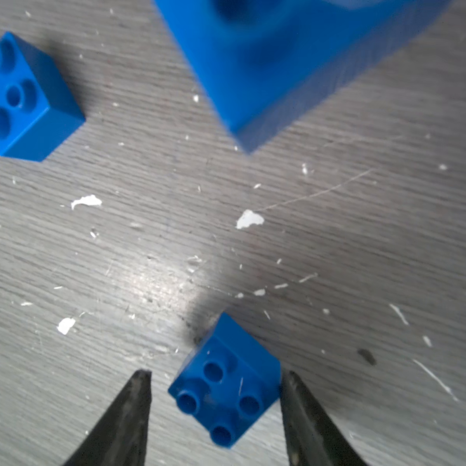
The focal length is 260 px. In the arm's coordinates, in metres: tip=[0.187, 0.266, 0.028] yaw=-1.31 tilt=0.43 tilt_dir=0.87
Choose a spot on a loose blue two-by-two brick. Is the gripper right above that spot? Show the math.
Loose blue two-by-two brick: at (18, 97)
Where the gripper would land: (239, 356)
Error right in the image ≈ -0.081 m
Error up in the image ≈ 0.097 m
Image right, in the arm's axes = (cos(yaw), sin(yaw)) = (cos(-1.31), sin(-1.31)) = (0.258, -0.966)
Image up, in the arm's axes = (-sin(yaw), cos(yaw)) = (0.966, 0.258)
Move = error right · image right + error up · image up = -0.081 · (0.258, -0.966) + 0.097 · (0.966, 0.258) = (0.073, 0.103) m
Goal = tip + move = (0.187, 0.266) + (0.073, 0.103) = (0.260, 0.369) m
Distance to move = √(0.073² + 0.103²) = 0.126 m
Lined up (within 0.02 m)? 0.126 ≥ 0.02, so no
